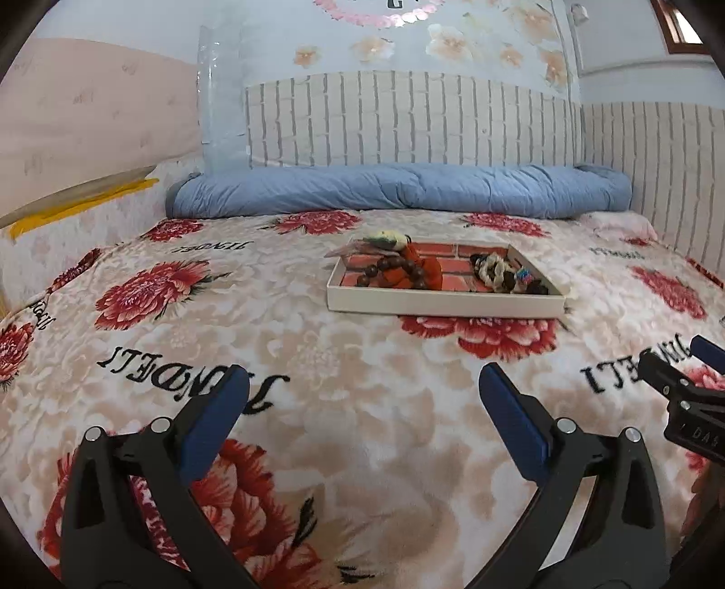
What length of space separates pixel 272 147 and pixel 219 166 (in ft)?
1.047

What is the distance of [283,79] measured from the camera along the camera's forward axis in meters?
1.056

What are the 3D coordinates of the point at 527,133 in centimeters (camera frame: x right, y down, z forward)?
(86.2, -81.0, 111.4)

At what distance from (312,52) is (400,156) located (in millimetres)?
711

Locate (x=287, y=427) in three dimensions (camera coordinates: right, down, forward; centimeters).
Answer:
(-6.2, 11.3, 20.3)

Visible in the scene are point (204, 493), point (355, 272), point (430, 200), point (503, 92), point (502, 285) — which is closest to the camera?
point (204, 493)

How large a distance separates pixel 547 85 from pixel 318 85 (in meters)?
1.225

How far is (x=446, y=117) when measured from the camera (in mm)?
1126

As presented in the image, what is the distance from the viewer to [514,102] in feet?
3.425

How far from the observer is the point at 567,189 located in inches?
31.95

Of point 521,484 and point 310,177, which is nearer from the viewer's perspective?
point 521,484

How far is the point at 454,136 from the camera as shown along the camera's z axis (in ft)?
3.837

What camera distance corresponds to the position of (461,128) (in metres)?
1.147

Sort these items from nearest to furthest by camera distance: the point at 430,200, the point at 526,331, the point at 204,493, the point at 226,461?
1. the point at 204,493
2. the point at 226,461
3. the point at 526,331
4. the point at 430,200

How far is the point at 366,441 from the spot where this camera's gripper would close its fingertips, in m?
0.104

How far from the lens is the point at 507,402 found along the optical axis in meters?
0.085

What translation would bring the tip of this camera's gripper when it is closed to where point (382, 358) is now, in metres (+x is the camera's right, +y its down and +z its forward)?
(0.020, 0.037, 0.154)

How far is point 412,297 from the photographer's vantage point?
338 millimetres

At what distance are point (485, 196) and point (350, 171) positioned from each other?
48.3 centimetres

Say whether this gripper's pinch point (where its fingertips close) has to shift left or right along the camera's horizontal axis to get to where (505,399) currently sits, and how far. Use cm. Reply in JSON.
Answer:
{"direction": "right", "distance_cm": 5.2}

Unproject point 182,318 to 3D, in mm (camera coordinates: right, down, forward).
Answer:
(-258, 42, 341)

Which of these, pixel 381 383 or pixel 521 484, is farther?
pixel 381 383

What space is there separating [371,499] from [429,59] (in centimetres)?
153.9

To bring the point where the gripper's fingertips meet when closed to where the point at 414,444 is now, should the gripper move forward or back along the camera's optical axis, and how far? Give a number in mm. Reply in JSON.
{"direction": "forward", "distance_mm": 59}

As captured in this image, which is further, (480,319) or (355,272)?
(355,272)

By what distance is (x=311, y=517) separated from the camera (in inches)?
5.21

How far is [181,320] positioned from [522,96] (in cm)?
165.4
